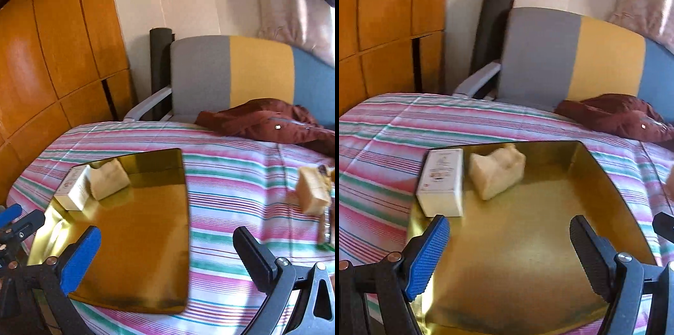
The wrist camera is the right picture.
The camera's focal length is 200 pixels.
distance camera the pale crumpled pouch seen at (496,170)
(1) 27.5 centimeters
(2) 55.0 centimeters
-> (1) 27.5 centimeters
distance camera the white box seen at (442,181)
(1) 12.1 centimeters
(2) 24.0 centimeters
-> (2) 24.0 centimeters
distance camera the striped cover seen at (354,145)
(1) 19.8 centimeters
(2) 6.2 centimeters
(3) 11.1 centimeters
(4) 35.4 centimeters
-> (4) 35.4 centimeters
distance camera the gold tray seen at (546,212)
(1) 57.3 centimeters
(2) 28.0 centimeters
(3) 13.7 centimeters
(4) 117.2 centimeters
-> (2) 28.0 centimeters
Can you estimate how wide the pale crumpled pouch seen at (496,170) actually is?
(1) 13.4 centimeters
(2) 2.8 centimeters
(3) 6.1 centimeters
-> (3) 6.1 centimeters
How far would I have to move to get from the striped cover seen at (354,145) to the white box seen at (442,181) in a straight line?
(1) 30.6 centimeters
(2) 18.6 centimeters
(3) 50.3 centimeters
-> (1) 30.6 centimeters
